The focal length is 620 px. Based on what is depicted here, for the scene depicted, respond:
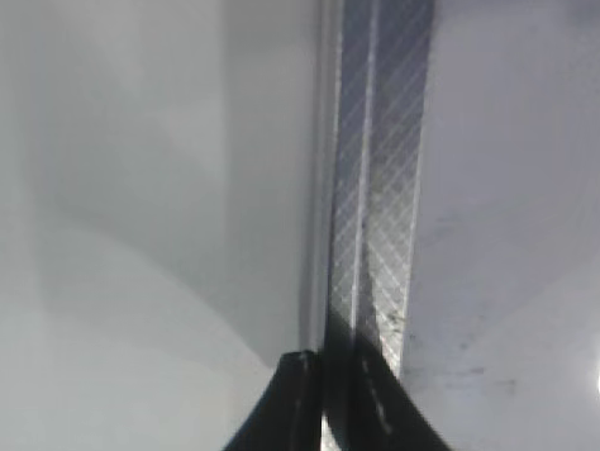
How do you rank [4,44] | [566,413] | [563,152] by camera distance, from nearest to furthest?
[4,44], [563,152], [566,413]

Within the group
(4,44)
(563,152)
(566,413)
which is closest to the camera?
(4,44)

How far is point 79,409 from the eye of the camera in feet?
0.445

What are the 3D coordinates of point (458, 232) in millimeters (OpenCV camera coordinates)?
(34, 1, 131)

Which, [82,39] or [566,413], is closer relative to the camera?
[82,39]

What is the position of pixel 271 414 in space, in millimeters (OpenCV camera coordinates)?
(-4, 28, 92)

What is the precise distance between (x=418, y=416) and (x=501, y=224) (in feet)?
0.183

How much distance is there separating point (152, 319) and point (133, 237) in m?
0.019

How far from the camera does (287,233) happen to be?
129 mm

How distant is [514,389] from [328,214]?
0.065 meters

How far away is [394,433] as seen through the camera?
0.283ft

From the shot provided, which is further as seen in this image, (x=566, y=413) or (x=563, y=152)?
(x=566, y=413)

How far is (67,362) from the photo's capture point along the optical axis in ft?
0.430

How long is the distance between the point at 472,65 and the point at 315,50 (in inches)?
1.19

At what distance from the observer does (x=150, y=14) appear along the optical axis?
0.109m

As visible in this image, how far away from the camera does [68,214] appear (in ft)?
0.393

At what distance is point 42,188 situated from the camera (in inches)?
4.61

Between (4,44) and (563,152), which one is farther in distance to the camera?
(563,152)

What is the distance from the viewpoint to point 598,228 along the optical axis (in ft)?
0.447

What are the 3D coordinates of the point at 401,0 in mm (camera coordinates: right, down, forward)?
(18, -40, 112)

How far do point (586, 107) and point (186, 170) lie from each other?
8.1 centimetres

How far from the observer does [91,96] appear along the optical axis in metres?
0.113

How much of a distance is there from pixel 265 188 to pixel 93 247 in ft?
0.116
